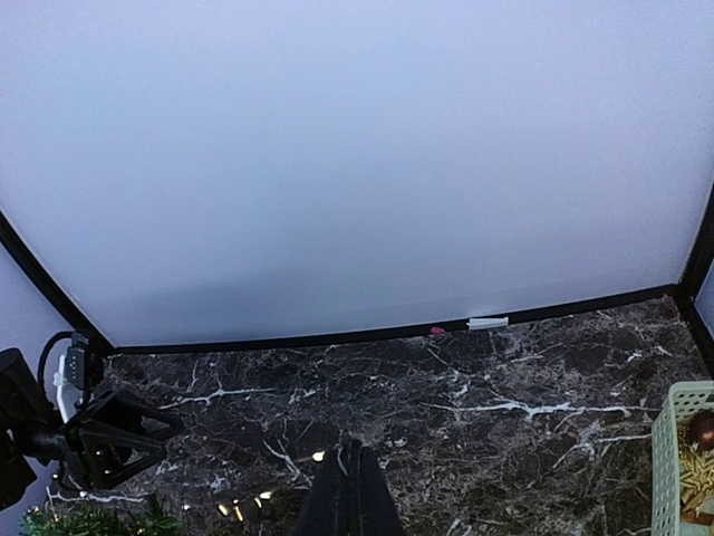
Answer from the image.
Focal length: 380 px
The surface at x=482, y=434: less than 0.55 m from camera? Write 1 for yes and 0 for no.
1

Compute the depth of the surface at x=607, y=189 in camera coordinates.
Approximately 0.404 m.

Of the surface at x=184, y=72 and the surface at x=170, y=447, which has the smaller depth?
The surface at x=184, y=72 is nearer.

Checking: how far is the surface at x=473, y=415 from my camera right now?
Estimated at 0.444 m.

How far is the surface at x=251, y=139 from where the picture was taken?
It's about 0.423 m away.

